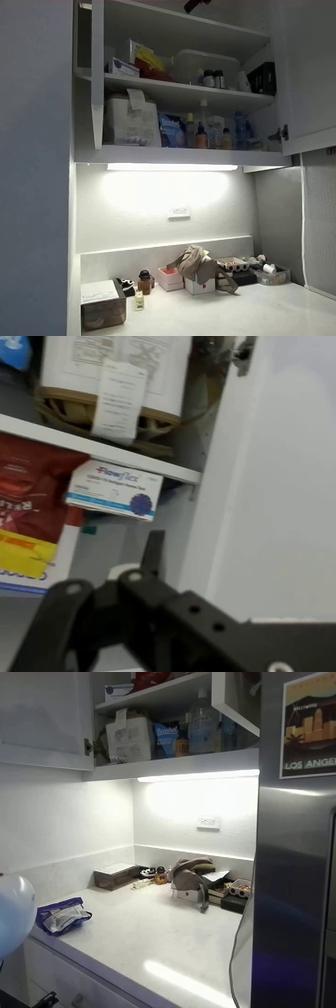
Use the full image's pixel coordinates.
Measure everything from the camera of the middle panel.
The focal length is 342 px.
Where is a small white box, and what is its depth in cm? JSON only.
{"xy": [115, 490], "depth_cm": 44.7}
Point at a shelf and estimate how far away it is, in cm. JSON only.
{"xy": [45, 435], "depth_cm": 37.6}
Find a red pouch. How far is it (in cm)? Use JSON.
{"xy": [6, 487], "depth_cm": 39.7}
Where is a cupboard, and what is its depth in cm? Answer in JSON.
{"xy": [176, 532], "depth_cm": 51.8}
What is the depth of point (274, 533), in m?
0.362
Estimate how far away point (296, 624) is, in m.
0.095
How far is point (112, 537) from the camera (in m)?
0.683
